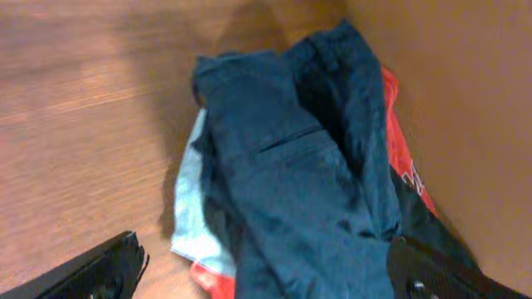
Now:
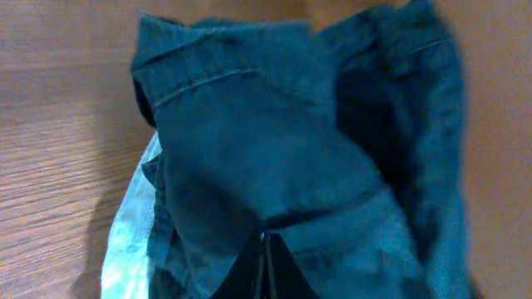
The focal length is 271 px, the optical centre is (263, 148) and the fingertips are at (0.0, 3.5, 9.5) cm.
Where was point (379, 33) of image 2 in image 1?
[317, 48]
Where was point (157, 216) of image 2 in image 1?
[203, 167]
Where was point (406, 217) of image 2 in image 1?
[338, 146]
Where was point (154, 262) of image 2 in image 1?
[203, 193]
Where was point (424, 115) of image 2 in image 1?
[347, 91]
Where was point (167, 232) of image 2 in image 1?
[208, 174]
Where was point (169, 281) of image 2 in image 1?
[213, 202]
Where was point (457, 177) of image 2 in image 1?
[373, 125]
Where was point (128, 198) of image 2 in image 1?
[183, 166]
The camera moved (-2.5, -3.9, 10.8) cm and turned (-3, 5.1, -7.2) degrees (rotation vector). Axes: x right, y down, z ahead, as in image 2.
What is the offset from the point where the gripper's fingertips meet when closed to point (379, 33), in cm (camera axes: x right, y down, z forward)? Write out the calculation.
Same point in image 1: (317, 48)
Lens distortion: small
Corrected for the turn = (317, 48) rotated by (3, -5.1, 7.2) degrees = (306, 39)
Disparity in x = 306 - 379 = -73 px
Pixels from centre = 306 - 263 = 43 px
Depth = (focal length * move right - pixels from centre * move ahead) / disparity = (271 * (-2.5) - 43 * 10.8) / (-73) = (-677.5 - 464.4) / (-73) = -1141.9 / (-73) = 15.6 cm
Right of the camera = (x - centre x) * depth / focal length = (379 - 263) * 15.6 / 271 = 6.7 cm
Down from the camera = (y - centre y) * depth / focal length = (33 - 148) * 15.6 / 271 = -6.6 cm
From the fingertips = (right, down, depth) - fingertips = (6.7, -6.6, 15.6) - (0.0, 3.5, 9.5) = (6.7, -10.1, 6.1) cm
Between the fingers? no
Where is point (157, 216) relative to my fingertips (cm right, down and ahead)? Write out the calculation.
Same point in image 1: (203, 167)
Lens distortion: small
Corrected for the turn = (203, 167) rotated by (3, -5.1, 7.2) degrees = (176, 144)
Disparity in y = 144 - 216 = -72 px
Pixels from centre = 144 - 148 = -4 px
Depth = (focal length * move down - pixels from centre * move ahead) / disparity = (271 * (-3.9) - (-4) * 10.8) / (-72) = (-1056.9 - (-43.2)) / (-72) = -1013.7 / (-72) = 14.1 cm
Right of the camera = (x - centre x) * depth / focal length = (157 - 263) * 14.1 / 271 = -5.5 cm
Down from the camera = (y - centre y) * depth / focal length = (216 - 148) * 14.1 / 271 = 3.5 cm
From the fingertips = (right, down, depth) - fingertips = (-5.5, 3.5, 14.1) - (0.0, 3.5, 9.5) = (-5.5, 0.0, 4.6) cm
Between the fingers? no
